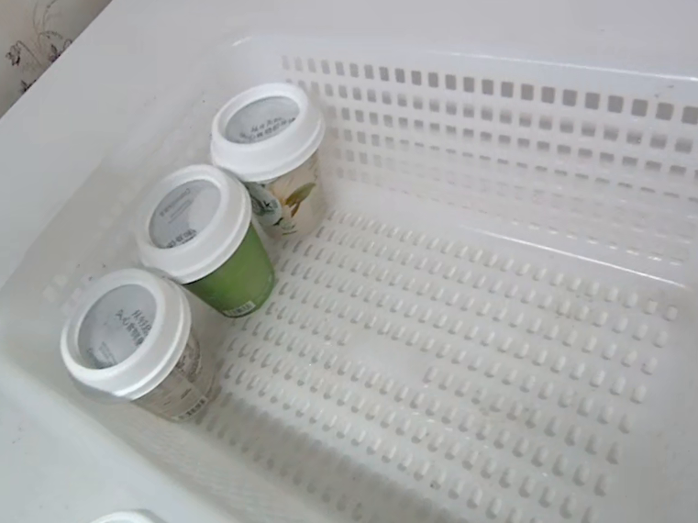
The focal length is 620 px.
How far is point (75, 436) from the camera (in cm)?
27.3
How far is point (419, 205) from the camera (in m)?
0.407
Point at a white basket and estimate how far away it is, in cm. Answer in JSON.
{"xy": [515, 420], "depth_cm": 31.9}
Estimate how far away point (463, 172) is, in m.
0.371
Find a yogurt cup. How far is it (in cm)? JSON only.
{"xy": [271, 122], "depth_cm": 39.1}
